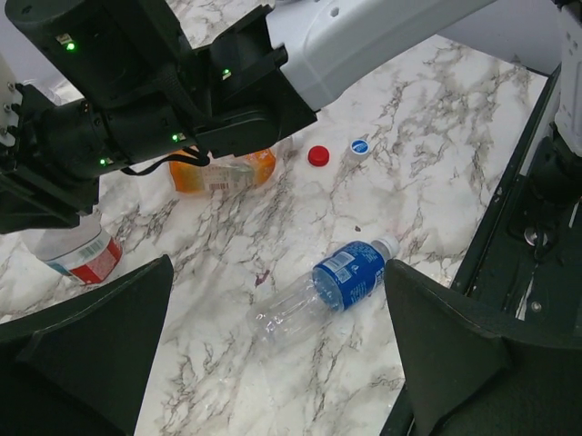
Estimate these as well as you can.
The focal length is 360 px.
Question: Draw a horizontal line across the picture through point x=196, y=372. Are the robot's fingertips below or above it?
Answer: The robot's fingertips appear above point x=196, y=372 in the picture.

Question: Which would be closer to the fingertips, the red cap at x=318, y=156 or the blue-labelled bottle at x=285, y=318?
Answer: It would be the blue-labelled bottle.

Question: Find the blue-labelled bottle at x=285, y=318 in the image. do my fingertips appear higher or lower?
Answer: The fingertips are higher in the image.

